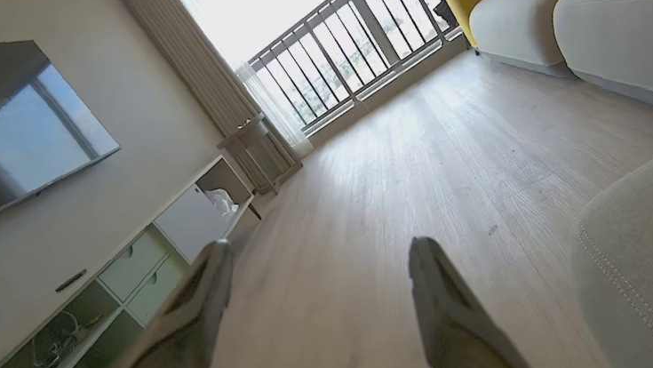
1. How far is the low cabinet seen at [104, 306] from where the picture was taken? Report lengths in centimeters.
151.9 centimeters
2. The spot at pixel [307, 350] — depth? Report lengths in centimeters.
122.2 centimeters
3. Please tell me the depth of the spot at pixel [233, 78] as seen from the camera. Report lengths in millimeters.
3428 millimeters
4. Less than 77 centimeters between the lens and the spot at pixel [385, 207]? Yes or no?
no
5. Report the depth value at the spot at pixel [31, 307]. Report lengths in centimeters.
159.2 centimeters
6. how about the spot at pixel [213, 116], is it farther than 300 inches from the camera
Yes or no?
no
